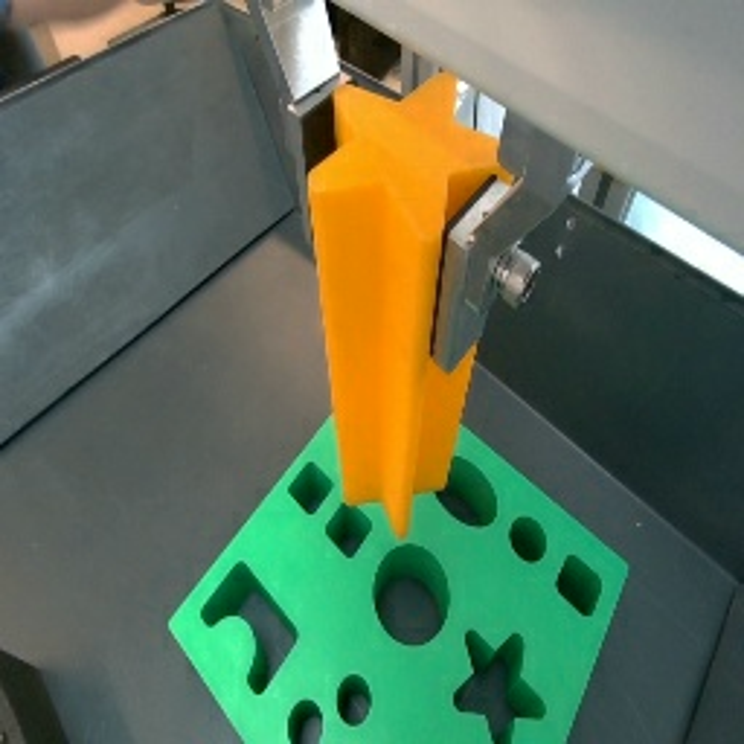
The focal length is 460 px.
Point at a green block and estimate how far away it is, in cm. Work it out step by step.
Position in the image: (512, 579)
Edge pixels: (199, 582), (623, 582)
Size in pixels = 623 − 199 = 424 px
Physical size ≈ 29.8 cm
Distance = focal length × physical size ÷ size in pixels = 460 × 29.8 ÷ 424 = 32.3 cm
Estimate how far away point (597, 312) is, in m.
0.350
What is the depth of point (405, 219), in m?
0.112
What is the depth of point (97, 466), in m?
0.421
